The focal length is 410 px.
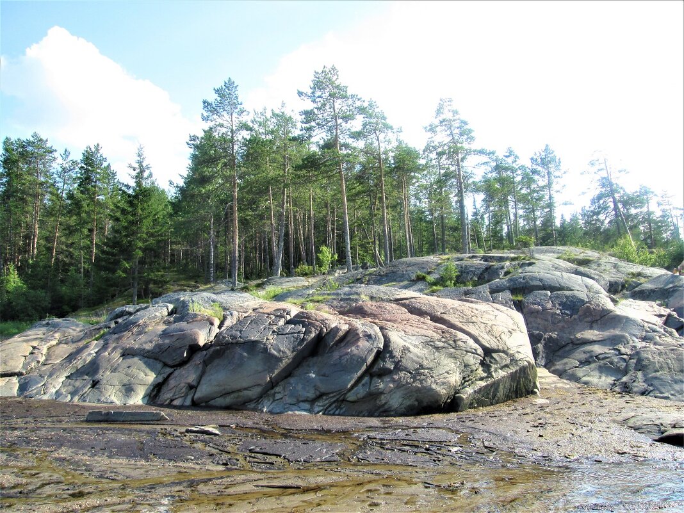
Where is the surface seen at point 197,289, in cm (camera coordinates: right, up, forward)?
(-1186, -273, 3406)

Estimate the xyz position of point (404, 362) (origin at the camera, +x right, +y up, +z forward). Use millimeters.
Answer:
(1370, -2332, 9102)

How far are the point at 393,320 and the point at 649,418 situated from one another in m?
5.50

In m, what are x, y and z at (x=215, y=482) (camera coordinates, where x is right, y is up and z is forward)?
(-1.48, -2.64, 4.85)

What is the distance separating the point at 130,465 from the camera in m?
5.44

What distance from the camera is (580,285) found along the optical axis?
15.9m

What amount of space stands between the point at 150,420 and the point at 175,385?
2084 mm

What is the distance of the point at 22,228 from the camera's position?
129ft

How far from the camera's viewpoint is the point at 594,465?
5.61m

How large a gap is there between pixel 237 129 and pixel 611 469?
2845 centimetres

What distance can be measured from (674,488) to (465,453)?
2.45 metres

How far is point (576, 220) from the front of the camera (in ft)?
178

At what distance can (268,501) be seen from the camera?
433 cm

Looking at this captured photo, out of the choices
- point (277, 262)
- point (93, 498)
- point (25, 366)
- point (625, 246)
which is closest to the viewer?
point (93, 498)

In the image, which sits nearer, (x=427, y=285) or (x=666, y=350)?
(x=666, y=350)

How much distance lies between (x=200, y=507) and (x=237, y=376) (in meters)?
5.54

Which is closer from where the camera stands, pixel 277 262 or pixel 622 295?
pixel 622 295

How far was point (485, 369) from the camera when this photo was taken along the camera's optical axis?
9.73 meters

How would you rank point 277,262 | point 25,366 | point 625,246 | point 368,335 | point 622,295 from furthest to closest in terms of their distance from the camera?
point 277,262
point 625,246
point 622,295
point 25,366
point 368,335

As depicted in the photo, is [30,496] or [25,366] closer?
[30,496]

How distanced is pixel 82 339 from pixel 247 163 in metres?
19.2

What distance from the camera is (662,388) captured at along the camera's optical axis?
1004 centimetres

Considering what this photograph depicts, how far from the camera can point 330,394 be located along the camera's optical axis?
8.91 metres
